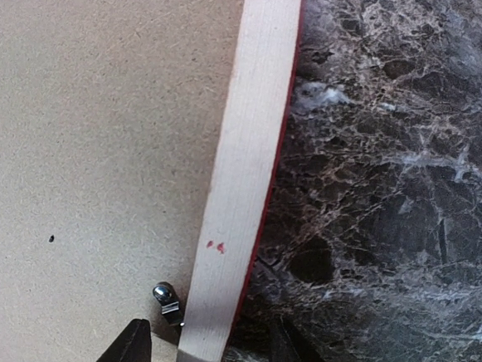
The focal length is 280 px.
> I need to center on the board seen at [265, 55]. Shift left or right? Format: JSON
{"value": "right"}
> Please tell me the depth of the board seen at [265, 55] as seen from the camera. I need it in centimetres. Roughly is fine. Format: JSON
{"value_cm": 7}
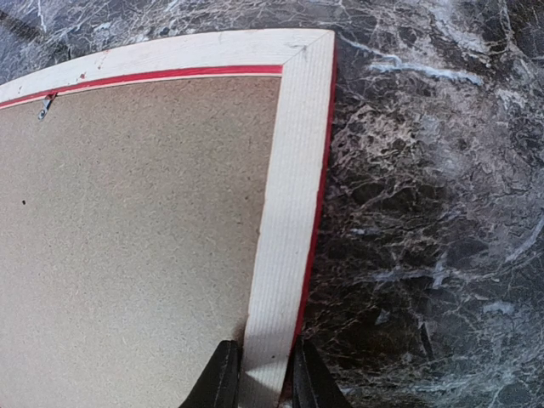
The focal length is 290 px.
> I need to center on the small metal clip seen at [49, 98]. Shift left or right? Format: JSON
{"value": "left"}
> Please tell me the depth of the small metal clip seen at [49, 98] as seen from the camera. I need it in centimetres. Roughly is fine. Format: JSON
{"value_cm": 13}
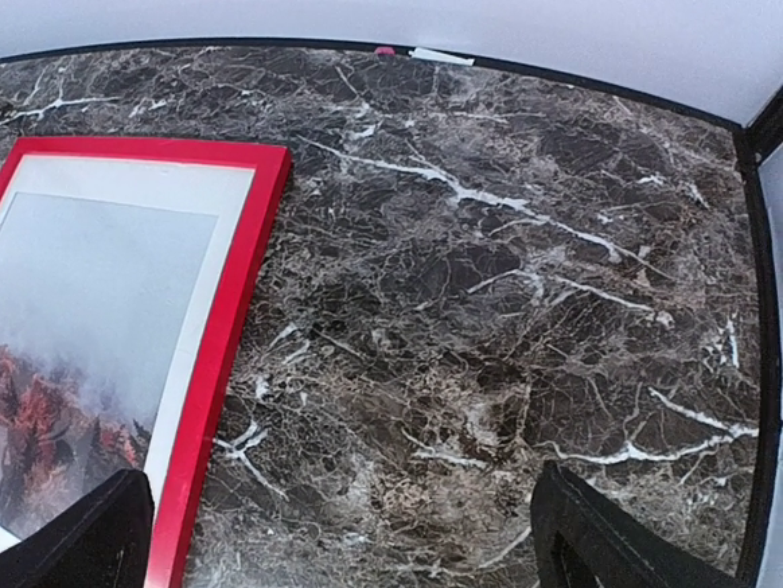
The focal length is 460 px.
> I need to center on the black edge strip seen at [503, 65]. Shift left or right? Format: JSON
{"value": "right"}
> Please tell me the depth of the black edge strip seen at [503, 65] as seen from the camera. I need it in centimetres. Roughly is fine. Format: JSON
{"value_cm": 39}
